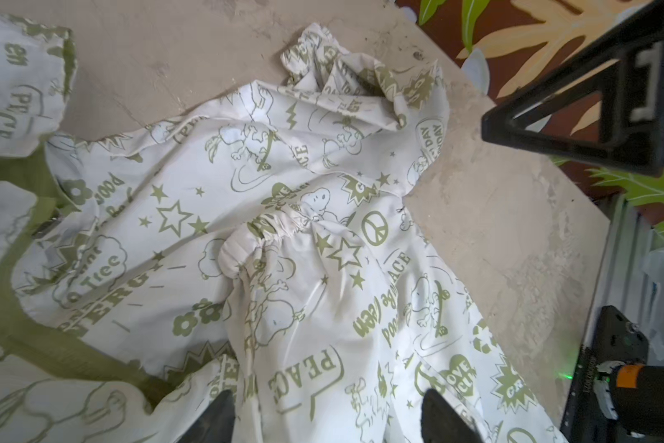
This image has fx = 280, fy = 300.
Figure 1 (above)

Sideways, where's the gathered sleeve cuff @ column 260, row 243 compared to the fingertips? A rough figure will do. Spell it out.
Left: forty-eight millimetres
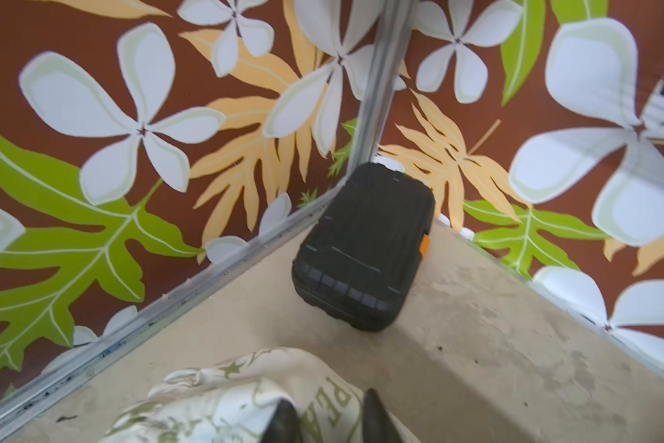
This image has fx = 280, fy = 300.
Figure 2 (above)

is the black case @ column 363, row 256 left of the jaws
No
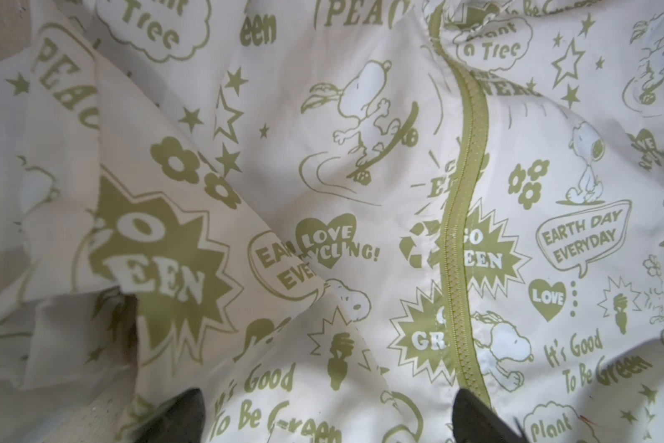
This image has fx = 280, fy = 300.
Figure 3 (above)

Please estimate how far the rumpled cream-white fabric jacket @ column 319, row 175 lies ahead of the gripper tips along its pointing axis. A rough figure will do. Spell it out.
Ninety-two millimetres
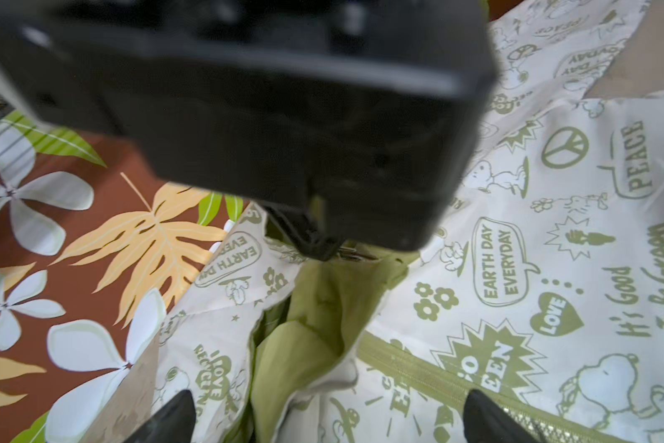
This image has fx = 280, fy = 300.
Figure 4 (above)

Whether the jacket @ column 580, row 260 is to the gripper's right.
Yes
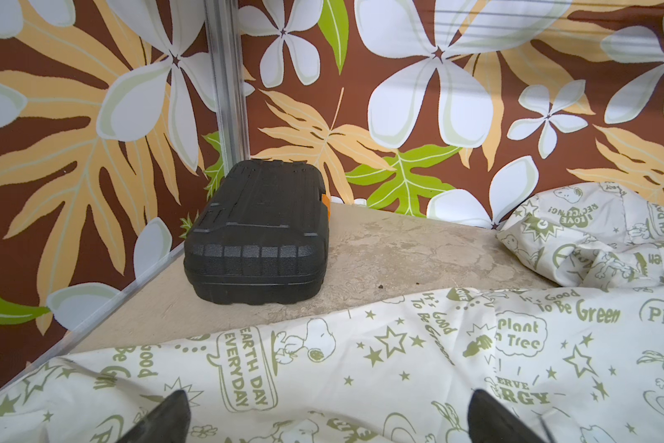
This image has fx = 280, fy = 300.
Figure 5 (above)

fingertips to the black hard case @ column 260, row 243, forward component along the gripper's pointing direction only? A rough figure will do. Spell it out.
One hundred seventy millimetres
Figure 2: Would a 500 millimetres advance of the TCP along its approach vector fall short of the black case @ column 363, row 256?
No
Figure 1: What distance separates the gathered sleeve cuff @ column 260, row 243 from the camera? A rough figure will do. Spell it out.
One hundred ninety-eight millimetres
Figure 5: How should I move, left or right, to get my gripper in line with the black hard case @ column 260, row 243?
Left
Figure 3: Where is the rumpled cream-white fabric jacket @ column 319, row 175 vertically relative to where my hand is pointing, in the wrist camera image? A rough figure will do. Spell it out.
Up: fifty-two millimetres
